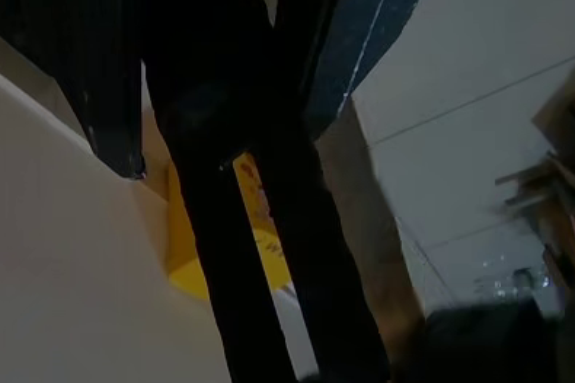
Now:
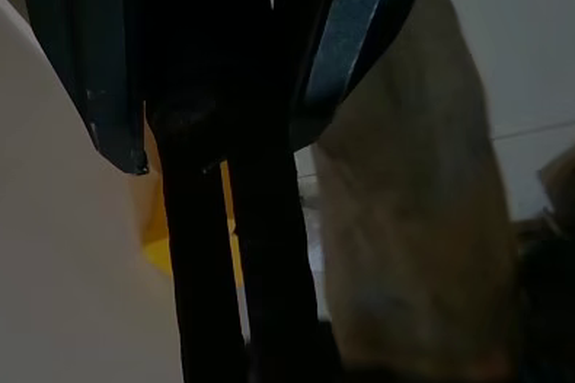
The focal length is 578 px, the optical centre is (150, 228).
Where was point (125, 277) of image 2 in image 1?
[158, 309]
